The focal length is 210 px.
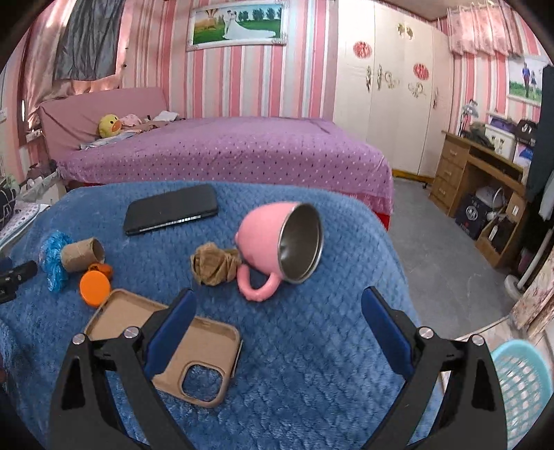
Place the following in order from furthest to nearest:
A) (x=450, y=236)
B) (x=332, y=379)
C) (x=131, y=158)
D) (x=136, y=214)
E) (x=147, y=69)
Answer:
(x=147, y=69)
(x=450, y=236)
(x=131, y=158)
(x=136, y=214)
(x=332, y=379)

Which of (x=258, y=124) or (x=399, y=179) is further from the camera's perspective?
(x=399, y=179)

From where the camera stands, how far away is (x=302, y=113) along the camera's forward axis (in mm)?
2466

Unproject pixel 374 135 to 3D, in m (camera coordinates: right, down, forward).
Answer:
(1.059, -1.003, 2.002)

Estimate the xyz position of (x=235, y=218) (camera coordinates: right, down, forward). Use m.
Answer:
(-0.060, -0.012, 0.297)

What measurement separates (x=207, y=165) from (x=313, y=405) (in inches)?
36.23

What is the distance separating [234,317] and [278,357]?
0.174 ft

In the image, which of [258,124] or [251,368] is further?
[258,124]

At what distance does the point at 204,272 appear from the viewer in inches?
7.48

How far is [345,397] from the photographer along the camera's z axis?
0.11 metres

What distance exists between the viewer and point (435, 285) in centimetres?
83.5

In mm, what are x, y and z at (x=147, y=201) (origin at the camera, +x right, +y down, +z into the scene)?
(-212, -41, 301)

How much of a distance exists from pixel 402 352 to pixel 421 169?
9.177 ft

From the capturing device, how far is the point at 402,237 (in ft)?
3.87

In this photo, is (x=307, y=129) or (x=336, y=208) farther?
(x=307, y=129)

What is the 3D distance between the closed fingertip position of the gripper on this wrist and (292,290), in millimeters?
73

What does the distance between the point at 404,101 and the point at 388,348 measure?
2.58 m

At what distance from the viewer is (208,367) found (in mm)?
131

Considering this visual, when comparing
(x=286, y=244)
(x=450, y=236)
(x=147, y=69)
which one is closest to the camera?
(x=286, y=244)

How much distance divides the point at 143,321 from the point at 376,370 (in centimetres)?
20.6

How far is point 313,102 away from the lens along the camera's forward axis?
2.38 metres

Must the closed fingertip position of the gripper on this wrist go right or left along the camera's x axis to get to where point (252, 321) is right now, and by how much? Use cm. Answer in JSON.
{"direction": "left", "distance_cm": 2.3}

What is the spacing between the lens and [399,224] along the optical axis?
4.322ft

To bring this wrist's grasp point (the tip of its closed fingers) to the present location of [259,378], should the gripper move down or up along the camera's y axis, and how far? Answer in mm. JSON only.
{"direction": "down", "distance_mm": 75}

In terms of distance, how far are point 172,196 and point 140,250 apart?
0.369 feet

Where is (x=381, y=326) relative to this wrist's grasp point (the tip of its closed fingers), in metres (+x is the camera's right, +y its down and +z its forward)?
(0.047, 0.010, -0.047)

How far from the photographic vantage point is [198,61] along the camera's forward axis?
6.711 feet
